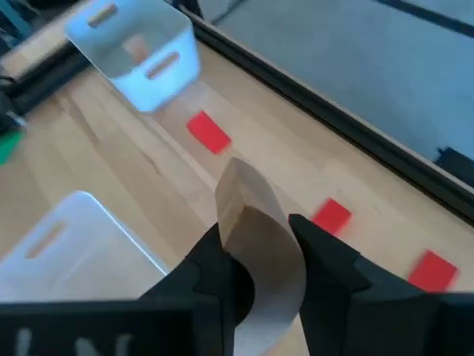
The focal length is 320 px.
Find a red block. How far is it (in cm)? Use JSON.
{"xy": [206, 132], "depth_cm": 42.8}
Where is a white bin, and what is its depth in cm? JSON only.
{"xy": [133, 24], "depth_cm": 56.4}
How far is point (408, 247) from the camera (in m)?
0.321
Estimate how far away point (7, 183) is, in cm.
48.1
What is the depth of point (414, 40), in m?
1.452
